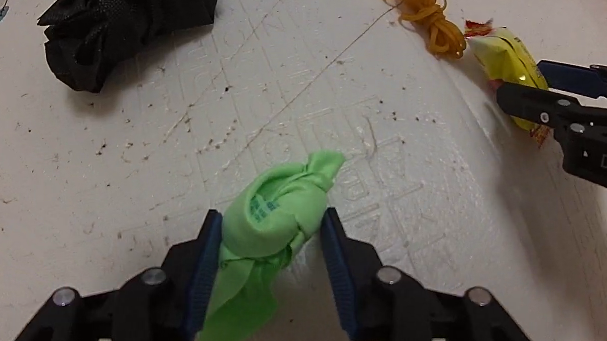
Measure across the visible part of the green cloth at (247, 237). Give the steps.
Physical size ≈ 2.8 cm
Edge pixels: (222, 224), (291, 260)
Apparent size = √((291 - 222)² + (260 - 224)²) = 78 px
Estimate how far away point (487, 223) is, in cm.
12.2
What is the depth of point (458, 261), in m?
0.115
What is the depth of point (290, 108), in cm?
14.9
